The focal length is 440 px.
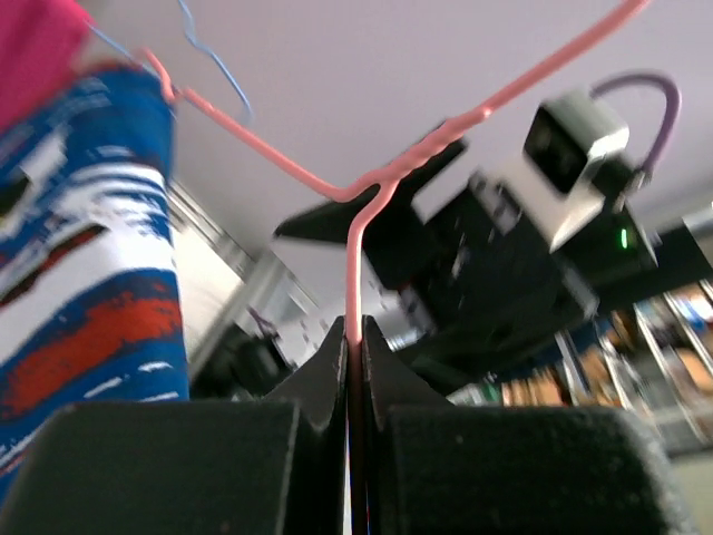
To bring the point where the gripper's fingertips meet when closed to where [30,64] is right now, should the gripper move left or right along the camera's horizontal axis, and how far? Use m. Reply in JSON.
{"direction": "left", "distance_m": 0.274}

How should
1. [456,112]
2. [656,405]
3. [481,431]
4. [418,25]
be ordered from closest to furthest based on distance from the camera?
[481,431] < [418,25] < [456,112] < [656,405]

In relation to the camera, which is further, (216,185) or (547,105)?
(216,185)

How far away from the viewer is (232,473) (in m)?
0.03

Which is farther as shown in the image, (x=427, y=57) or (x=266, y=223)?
(x=266, y=223)

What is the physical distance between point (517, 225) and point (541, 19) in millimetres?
478

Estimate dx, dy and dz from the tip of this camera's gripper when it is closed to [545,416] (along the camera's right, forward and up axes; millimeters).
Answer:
(16, -116, 6)

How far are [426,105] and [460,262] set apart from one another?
0.47 m

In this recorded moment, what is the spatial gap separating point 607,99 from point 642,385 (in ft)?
13.74

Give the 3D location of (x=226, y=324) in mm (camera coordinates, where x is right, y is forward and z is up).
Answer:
(-219, 712, -88)

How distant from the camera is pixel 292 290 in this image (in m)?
0.89

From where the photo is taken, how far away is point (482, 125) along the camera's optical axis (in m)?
0.67

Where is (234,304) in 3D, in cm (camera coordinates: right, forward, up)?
(-21.7, 74.9, -5.8)

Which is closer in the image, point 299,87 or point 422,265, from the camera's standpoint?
point 422,265

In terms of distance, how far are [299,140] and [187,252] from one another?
0.26 meters

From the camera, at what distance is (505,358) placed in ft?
0.74

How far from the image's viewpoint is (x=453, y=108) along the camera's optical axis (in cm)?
65.7

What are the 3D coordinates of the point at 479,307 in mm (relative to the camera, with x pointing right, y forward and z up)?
(67, 245, -20)

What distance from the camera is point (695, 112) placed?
0.62 m

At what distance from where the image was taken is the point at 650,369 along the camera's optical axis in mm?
3953

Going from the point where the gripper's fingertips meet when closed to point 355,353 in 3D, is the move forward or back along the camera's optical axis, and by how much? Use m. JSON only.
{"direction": "back", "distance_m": 0.038}

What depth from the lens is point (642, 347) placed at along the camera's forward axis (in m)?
4.07

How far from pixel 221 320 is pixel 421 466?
28.64 inches

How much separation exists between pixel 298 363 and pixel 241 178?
0.38 meters

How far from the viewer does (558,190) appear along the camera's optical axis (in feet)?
0.78

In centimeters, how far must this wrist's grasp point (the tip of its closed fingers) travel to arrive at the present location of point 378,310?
45.2

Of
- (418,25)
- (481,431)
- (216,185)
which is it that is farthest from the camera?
(216,185)
